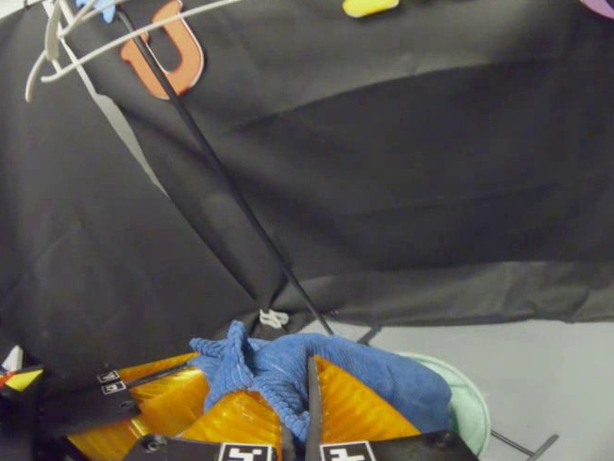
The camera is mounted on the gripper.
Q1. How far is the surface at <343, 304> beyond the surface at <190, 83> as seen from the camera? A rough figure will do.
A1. 49 cm

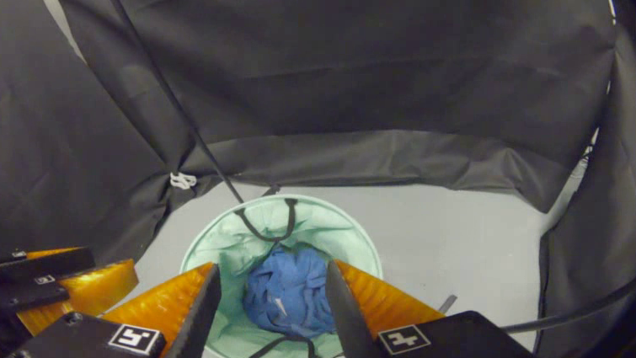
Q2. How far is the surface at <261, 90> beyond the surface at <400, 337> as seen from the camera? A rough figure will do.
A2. 68 cm

